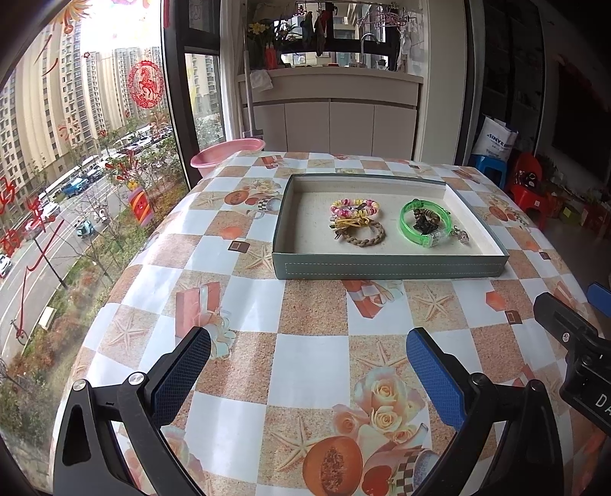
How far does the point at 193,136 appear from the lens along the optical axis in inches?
40.52

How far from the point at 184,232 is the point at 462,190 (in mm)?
544

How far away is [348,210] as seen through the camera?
0.313 metres

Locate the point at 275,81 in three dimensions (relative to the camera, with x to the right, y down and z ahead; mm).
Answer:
(-204, -1120, 1152)

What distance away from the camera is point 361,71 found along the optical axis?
3.474ft

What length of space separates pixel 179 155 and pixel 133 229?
510 millimetres

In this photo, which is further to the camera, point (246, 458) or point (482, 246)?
point (482, 246)

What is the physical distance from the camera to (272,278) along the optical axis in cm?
25.4

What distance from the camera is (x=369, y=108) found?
48.69 inches

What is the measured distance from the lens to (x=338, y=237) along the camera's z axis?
290mm

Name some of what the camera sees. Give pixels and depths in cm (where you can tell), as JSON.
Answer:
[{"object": "pink basin", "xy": [229, 150]}, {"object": "green translucent bangle", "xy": [424, 221]}, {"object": "braided brown bracelet", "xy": [362, 234]}, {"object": "grey-green tray", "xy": [390, 264], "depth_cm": 22.9}]

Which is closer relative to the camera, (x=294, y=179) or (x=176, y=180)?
(x=294, y=179)

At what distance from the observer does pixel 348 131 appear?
53.94 inches

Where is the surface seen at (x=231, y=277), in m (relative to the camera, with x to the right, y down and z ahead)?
(-0.085, 0.019, 0.252)

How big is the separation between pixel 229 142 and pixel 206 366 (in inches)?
51.74

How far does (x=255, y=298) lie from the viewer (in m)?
0.233

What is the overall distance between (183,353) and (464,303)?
0.260 meters
